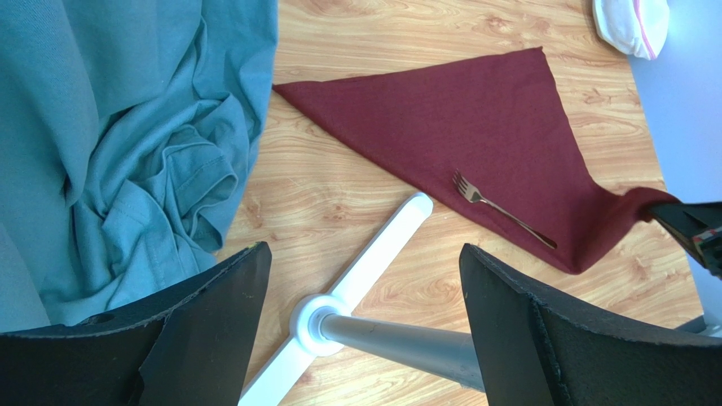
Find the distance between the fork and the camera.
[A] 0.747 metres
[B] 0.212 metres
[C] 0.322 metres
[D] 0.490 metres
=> D
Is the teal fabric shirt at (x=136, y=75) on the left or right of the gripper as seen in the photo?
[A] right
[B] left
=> B
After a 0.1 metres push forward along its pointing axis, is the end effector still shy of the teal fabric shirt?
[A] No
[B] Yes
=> B
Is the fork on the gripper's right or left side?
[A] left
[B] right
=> B
